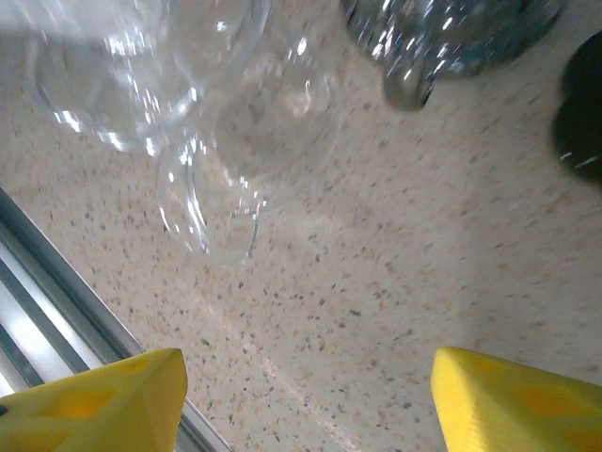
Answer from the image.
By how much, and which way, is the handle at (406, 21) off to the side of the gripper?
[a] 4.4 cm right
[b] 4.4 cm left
[a]
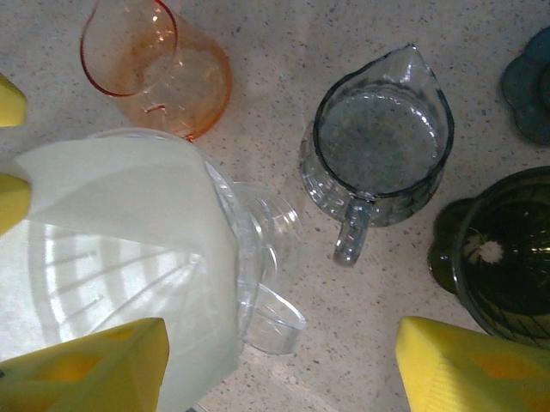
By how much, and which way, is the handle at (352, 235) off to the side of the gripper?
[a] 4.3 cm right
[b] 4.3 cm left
[a]
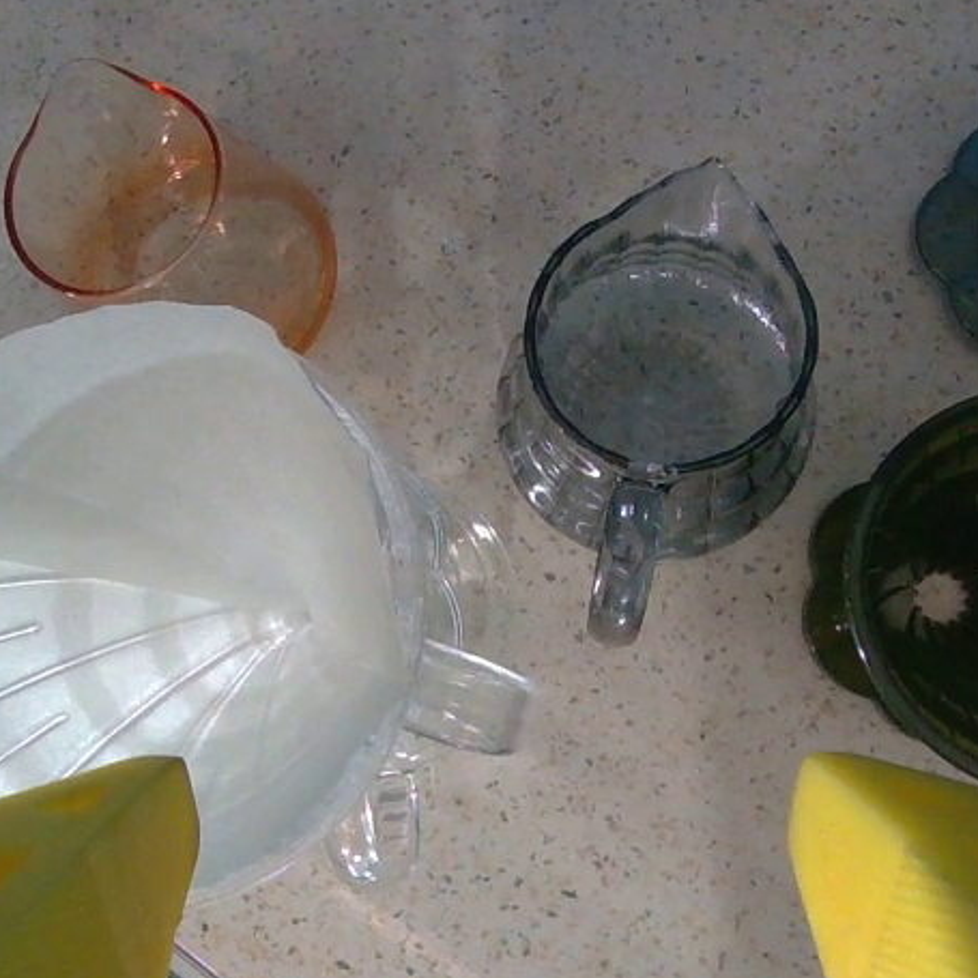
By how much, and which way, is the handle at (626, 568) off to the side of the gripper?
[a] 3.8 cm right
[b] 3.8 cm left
[a]
